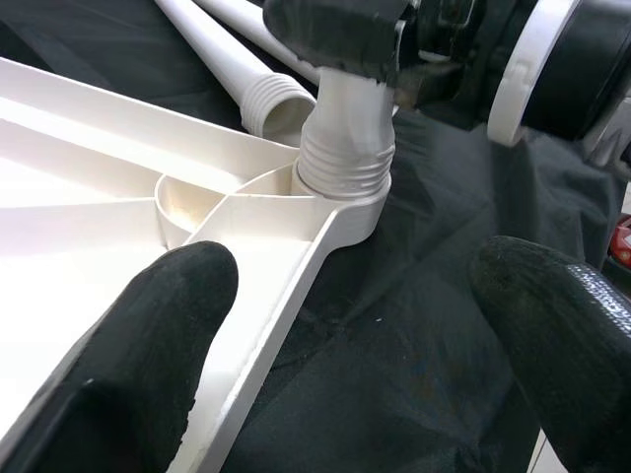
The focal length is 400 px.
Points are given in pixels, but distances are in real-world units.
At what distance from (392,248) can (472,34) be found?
12.9cm

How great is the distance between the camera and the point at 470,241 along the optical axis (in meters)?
0.244

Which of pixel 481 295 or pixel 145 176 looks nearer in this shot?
pixel 481 295

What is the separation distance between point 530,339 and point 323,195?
0.147m

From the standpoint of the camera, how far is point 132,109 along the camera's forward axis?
0.258 m

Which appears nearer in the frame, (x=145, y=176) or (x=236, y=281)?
(x=236, y=281)

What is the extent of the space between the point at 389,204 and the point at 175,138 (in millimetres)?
145

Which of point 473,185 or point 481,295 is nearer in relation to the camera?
point 481,295

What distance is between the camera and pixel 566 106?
12.7 centimetres

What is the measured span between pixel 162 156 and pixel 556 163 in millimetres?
296

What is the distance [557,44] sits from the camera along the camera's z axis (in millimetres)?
120

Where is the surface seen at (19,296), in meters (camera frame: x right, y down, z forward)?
(-0.127, 0.026, 0.170)

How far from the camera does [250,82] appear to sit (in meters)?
0.274

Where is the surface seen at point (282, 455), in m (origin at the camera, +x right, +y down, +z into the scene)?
(-0.014, 0.084, 0.152)

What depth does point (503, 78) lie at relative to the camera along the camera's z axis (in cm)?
12.8

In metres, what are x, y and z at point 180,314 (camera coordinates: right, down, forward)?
(-0.025, 0.014, 0.071)

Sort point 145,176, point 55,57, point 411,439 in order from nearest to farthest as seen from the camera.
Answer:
1. point 411,439
2. point 145,176
3. point 55,57

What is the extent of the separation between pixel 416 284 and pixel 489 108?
4.13 inches

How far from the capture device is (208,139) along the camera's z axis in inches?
9.79

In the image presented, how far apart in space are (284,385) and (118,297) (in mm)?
117

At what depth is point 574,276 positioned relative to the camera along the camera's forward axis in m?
0.070

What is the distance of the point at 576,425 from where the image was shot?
6.5cm

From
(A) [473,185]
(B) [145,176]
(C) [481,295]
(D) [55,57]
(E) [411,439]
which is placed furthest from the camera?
(D) [55,57]
